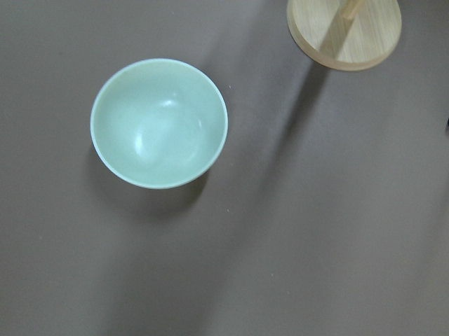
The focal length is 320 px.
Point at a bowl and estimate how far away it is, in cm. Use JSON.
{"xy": [159, 115], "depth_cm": 37.6}
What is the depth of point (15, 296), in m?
0.329
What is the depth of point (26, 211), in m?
0.349
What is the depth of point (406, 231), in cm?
36.8
